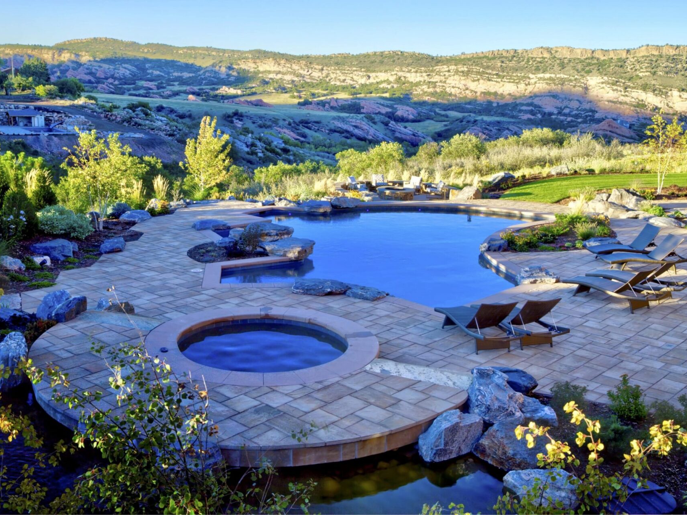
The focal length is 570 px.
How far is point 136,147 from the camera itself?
4261 centimetres

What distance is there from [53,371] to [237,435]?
74.3 inches

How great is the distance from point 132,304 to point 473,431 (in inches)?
180

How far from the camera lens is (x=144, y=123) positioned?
165ft

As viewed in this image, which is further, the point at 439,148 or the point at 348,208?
the point at 439,148

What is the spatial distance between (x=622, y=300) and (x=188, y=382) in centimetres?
600

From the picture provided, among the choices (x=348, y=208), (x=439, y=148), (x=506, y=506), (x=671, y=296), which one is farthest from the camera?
(x=439, y=148)

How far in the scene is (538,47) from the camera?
6736 centimetres

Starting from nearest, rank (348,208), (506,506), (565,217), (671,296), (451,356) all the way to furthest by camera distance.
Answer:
(506,506)
(451,356)
(671,296)
(565,217)
(348,208)

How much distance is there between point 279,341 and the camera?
631 centimetres

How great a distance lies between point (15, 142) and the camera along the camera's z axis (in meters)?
37.9

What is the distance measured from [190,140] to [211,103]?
53809mm

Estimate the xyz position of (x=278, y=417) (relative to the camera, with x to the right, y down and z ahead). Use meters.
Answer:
(-0.51, 1.26, 4.43)

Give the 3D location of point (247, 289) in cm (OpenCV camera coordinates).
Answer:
(-135, 45, 791)

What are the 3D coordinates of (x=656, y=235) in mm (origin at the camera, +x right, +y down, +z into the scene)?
(5209, -367, 9572)

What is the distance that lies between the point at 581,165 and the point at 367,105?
158 ft

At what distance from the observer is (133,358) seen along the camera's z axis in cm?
510

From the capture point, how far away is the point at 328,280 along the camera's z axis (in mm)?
8060

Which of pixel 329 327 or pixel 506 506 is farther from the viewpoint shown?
pixel 329 327

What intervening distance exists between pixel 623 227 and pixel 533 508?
11462 mm

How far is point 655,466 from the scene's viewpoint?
4.10 m

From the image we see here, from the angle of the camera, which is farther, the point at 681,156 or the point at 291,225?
the point at 681,156

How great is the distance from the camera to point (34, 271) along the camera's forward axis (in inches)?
331
